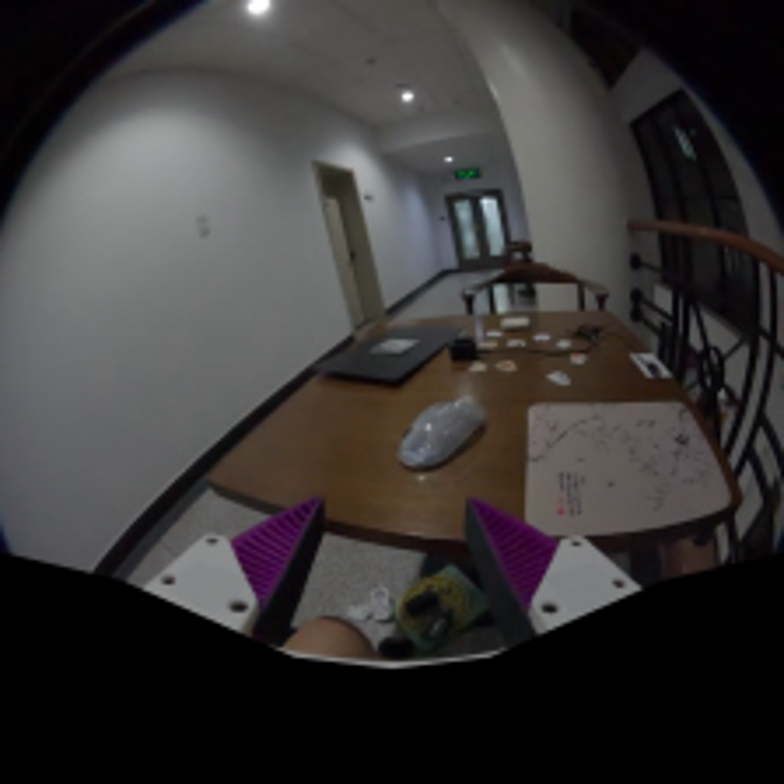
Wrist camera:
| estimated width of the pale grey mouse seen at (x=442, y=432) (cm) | 4.3 |
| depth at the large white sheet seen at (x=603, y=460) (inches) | 7.5 |
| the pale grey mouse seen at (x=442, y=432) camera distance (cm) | 25.0 |
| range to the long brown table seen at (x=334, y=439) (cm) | 30.4 |
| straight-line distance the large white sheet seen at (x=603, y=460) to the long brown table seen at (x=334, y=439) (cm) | 24.9 |
